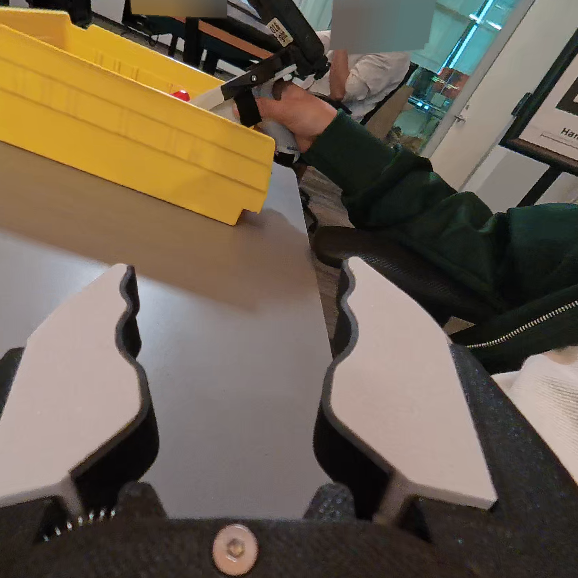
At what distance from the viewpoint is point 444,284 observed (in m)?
0.436

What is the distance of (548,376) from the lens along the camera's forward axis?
11.13 inches

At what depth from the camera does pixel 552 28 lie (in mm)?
2963

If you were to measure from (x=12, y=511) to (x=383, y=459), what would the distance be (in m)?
0.060

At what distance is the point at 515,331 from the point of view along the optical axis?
1.208 ft

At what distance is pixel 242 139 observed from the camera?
1.140ft

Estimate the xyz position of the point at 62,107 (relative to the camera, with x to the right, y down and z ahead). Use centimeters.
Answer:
(-20.7, -16.5, 32.0)

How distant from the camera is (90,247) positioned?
10.81 inches

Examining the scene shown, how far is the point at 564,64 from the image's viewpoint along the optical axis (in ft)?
2.579

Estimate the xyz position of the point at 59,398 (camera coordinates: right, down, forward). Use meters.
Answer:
(-0.047, 0.022, 0.070)

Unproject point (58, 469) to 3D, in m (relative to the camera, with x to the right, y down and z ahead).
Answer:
(-0.039, 0.030, 0.059)

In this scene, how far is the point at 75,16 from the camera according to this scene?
2.949m

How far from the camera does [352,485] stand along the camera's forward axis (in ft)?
0.236
